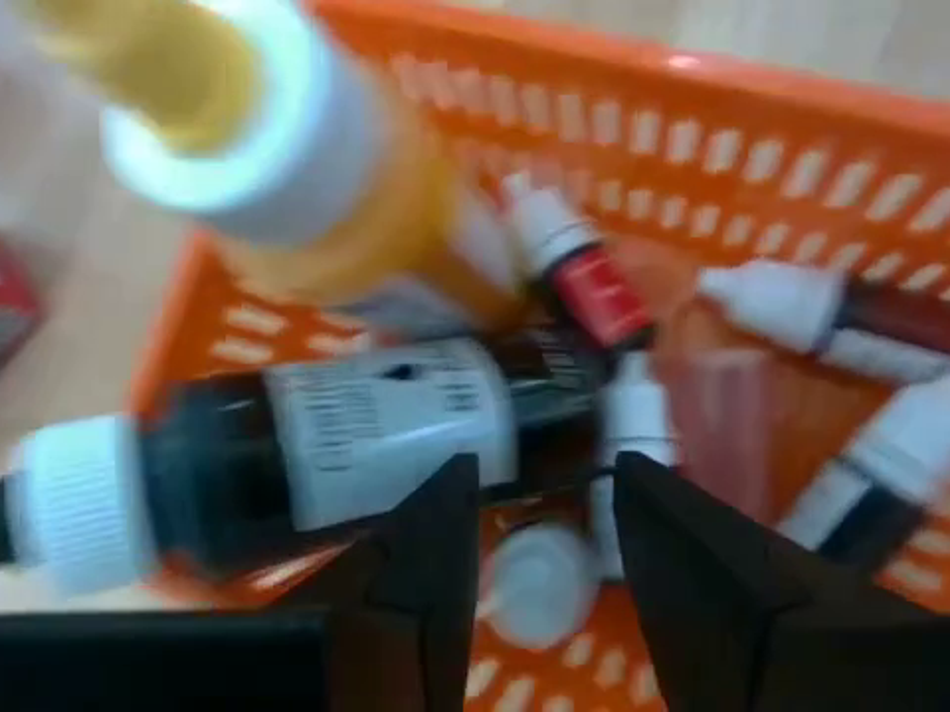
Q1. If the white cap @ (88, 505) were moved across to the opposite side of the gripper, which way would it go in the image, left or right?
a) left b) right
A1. b

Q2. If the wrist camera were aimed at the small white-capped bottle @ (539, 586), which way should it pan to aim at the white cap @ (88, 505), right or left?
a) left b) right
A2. a

